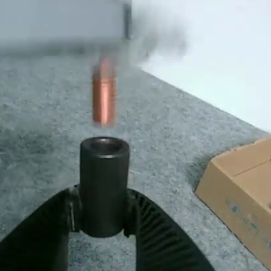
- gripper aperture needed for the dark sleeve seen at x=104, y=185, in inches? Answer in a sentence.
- To fit around the dark sleeve seen at x=104, y=185, the fingers should spread 0.8 inches.
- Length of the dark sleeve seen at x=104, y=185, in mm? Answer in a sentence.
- Taking its longest dimension, the dark sleeve seen at x=104, y=185 measures about 41 millimeters.
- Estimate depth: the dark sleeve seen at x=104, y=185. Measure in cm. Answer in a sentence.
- The camera sees the dark sleeve seen at x=104, y=185 at a depth of 11.2 centimeters.
